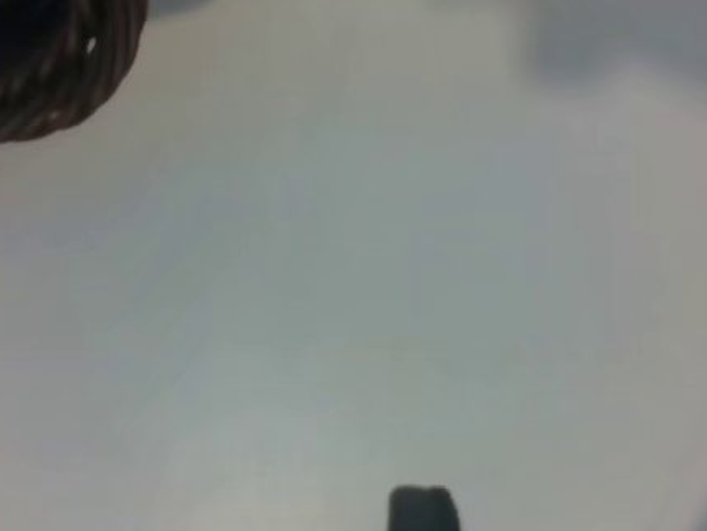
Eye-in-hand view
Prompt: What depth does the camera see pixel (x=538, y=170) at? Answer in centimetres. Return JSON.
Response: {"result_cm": 28.2}

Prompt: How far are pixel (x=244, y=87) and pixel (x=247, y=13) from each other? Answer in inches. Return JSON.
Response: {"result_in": 0.9}

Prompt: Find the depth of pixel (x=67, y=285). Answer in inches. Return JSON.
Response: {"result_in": 11.5}

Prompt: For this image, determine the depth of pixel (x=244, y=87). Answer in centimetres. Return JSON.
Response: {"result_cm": 28.2}

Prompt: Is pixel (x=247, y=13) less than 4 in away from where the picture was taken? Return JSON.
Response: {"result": false}

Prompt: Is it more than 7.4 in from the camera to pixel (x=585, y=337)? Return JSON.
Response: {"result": true}

